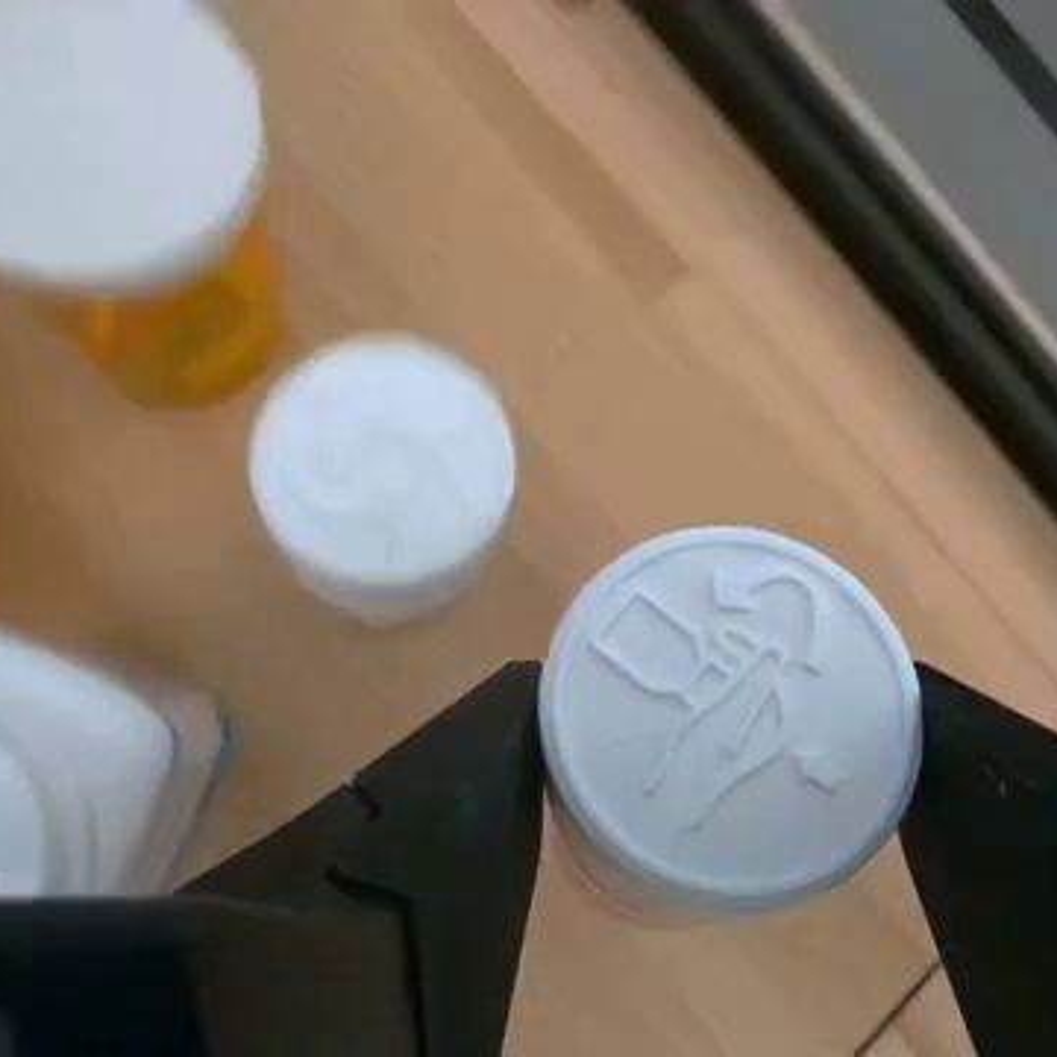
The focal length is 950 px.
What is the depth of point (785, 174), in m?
0.26
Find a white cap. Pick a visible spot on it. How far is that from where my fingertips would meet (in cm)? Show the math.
Where the fingertips would meet: pixel (729, 697), depth ≈ 10.9 cm
White cap: pixel (729, 714), depth ≈ 9.2 cm
Forward = object depth − fingertip depth = 9.2 − 10.9 = -1.7 cm
Right of the fingertips ≈ -0.2 cm
Down from the fingertips ≈ -0.1 cm
Total distance = √(forward² + right² + down²) = √((-1.7)² + (-0.2)² + (-0.1)²) = 1.7 cm
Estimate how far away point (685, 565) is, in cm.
9.8
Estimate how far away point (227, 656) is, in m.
0.18
